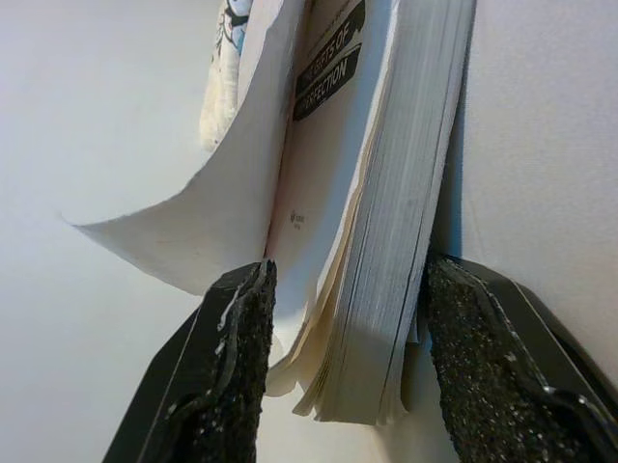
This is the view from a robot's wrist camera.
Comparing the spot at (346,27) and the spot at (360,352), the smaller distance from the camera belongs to the spot at (360,352).
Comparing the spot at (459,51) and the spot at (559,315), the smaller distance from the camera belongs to the spot at (559,315).
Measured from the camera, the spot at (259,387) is 7.5 cm away.
